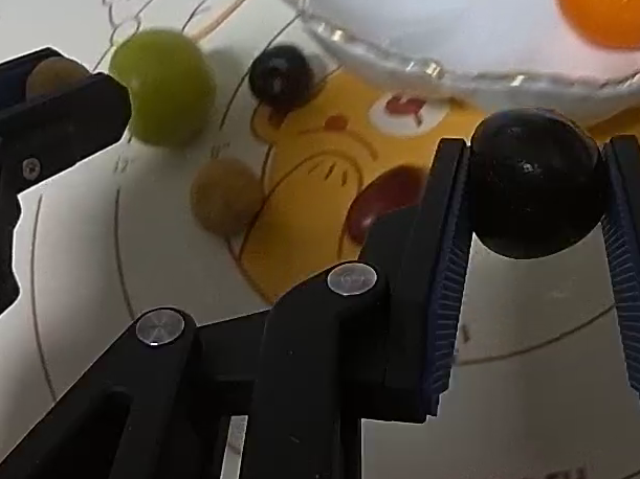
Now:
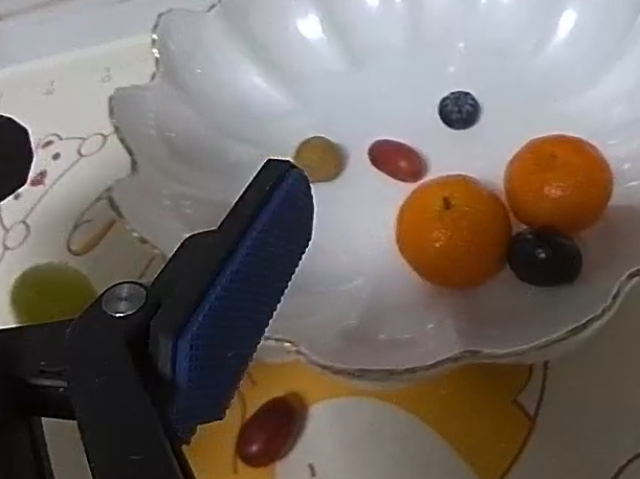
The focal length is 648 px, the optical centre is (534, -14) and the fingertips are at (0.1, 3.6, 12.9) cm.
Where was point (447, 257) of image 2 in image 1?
[616, 1]
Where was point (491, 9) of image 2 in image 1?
out of view
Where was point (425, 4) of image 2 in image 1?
out of view
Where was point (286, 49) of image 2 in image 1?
out of view
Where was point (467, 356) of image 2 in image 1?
out of view
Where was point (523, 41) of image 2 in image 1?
out of view
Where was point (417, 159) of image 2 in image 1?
out of view
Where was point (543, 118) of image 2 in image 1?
out of view
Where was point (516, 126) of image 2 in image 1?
out of view
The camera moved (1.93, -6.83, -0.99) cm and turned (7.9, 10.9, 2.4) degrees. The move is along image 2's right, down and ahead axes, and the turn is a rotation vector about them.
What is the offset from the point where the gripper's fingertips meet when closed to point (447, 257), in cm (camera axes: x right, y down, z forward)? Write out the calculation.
Match in image 1: (616, 1)
Lens distortion: too large to triangulate
Depth ~ 23.4 cm
Right of the camera ~ -3.4 cm
Down from the camera ~ 10.5 cm
Offset = (right, down, depth) - fingertips = (-3.4, 10.5, 23.4) - (0.1, 3.6, 12.9) = (-3.5, 6.9, 10.5) cm
Between the fingers? no
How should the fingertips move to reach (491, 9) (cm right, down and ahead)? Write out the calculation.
Match in image 1: out of view, so can't triangulate
Depth ~ 38.0 cm
Right of the camera = (x - centre x) * depth / focal length = (491 - 534) * 38.0 / 648 = -2.5 cm
Down from the camera = (y - centre y) * depth / focal length = (9 - (-14)) * 38.0 / 648 = 1.3 cm
Offset = (right, down, depth) - fingertips = (-2.5, 1.3, 38.0) - (0.1, 3.6, 12.9) = (-2.6, -2.3, 25.1) cm
Between the fingers? no
